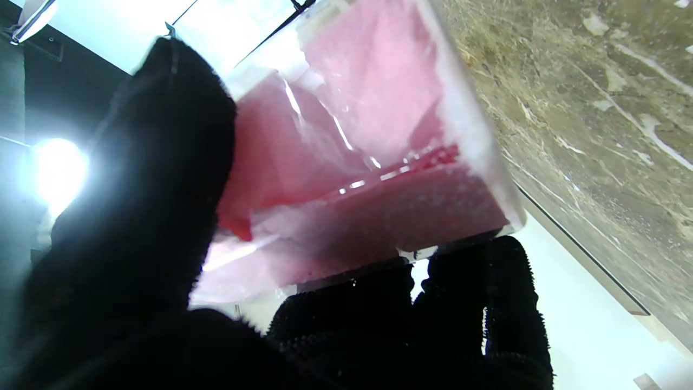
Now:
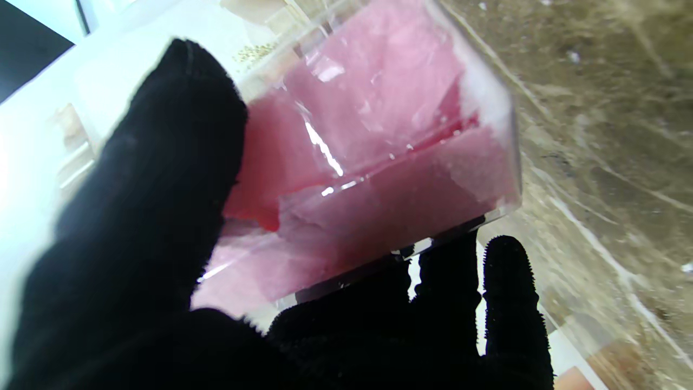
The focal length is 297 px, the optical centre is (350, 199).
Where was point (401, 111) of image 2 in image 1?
moved
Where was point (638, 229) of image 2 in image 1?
out of view
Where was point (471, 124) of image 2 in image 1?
moved
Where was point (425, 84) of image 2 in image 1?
moved
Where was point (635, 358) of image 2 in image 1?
out of view
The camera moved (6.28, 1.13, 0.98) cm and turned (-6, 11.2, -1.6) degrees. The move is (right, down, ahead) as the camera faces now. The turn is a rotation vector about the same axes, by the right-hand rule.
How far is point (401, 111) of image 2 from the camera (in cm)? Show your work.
In image 1: it moved, so can't triangulate
Estimated depth: about 8.2 cm
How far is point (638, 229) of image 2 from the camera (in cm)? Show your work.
In image 1: out of view, so can't triangulate
Estimated depth: about 13.1 cm
